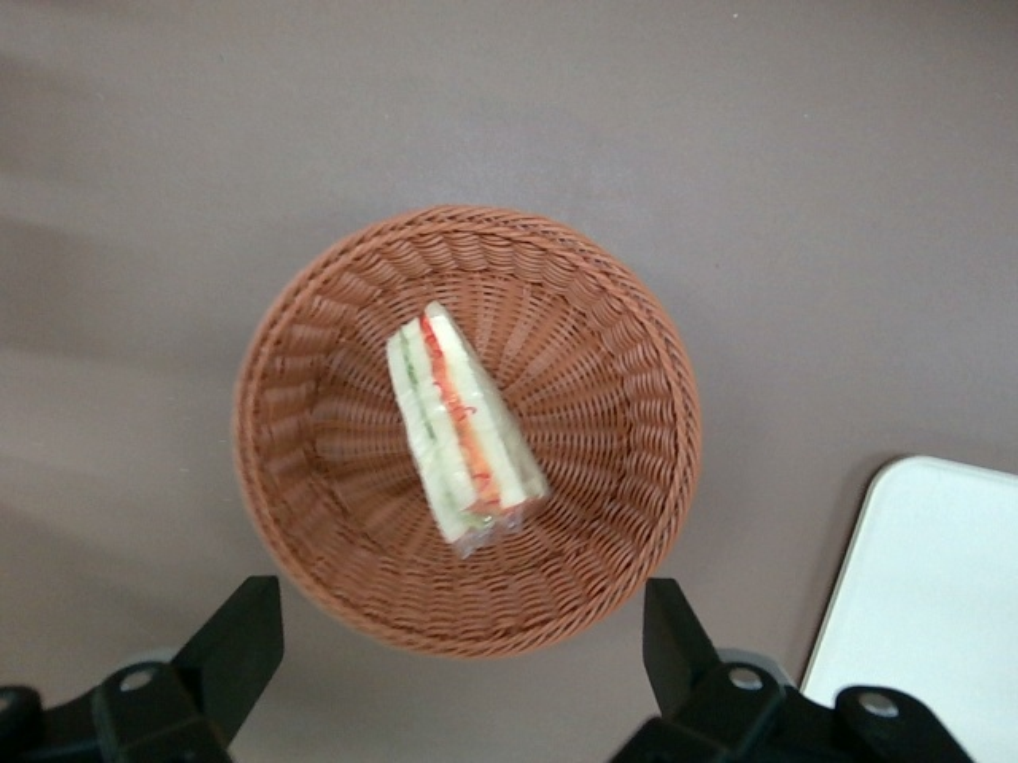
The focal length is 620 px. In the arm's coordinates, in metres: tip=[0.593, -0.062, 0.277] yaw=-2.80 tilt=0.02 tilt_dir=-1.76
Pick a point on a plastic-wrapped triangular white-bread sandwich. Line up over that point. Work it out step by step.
Plastic-wrapped triangular white-bread sandwich: pixel (479, 469)
Spot straight below the gripper: (485, 441)
Offset right in the picture ≈ -0.003 m
Offset up in the picture ≈ -0.014 m
Picture right, in the arm's axes = (cos(yaw), sin(yaw)) = (cos(-2.80), sin(-2.80)) = (-0.942, -0.335)
Picture up, in the arm's axes = (-sin(yaw), cos(yaw)) = (0.335, -0.942)
Move = offset right * picture right + offset up * picture up = -0.003 * (-0.942, -0.335) + (-0.014) * (0.335, -0.942) = (-0.002, 0.014) m
Goal = tip + move = (0.593, -0.062) + (-0.002, 0.014) = (0.591, -0.048) m
Distance to move = sqrt((-0.002)^2 + 0.014^2) = 0.014 m
Already lined up (within 0.02 m)? 0.014 < 0.02, so yes
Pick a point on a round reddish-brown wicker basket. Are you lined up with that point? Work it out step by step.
Round reddish-brown wicker basket: pixel (581, 350)
Spot straight below the gripper: (485, 441)
Offset right in the picture ≈ 0.063 m
Offset up in the picture ≈ 0.040 m
Picture right, in the arm's axes = (cos(yaw), sin(yaw)) = (cos(-2.80), sin(-2.80)) = (-0.942, -0.335)
Picture up, in the arm's axes = (-sin(yaw), cos(yaw)) = (0.335, -0.942)
Move = offset right * picture right + offset up * picture up = 0.063 * (-0.942, -0.335) + 0.040 * (0.335, -0.942) = (-0.046, -0.059) m
Goal = tip + move = (0.593, -0.062) + (-0.046, -0.059) = (0.547, -0.121) m
Distance to move = sqrt((-0.046)^2 + (-0.059)^2) = 0.075 m
Lined up (within 0.02 m)? 0.075 >= 0.02, so no
